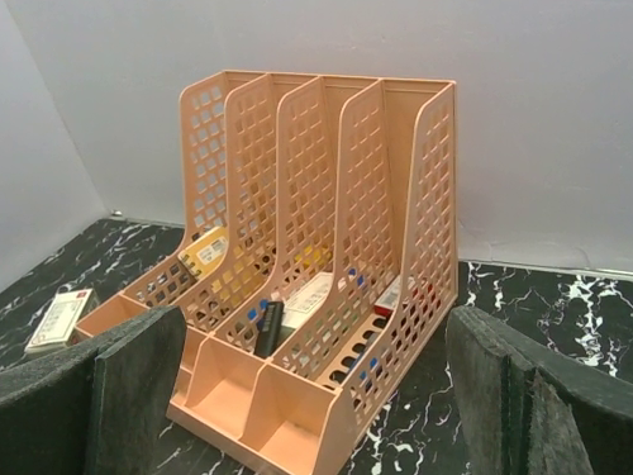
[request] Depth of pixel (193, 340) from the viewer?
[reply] Pixel (193, 340) sits about 0.532 m away.
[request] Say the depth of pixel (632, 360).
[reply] Approximately 0.497 m.
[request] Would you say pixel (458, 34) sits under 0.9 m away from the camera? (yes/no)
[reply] Yes.
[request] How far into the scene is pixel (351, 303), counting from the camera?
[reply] 0.577 m.
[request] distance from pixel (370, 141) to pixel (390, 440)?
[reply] Approximately 0.305 m.
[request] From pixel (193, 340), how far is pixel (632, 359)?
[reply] Around 0.464 m, point to point.
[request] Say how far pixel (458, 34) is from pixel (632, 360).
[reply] roughly 0.403 m
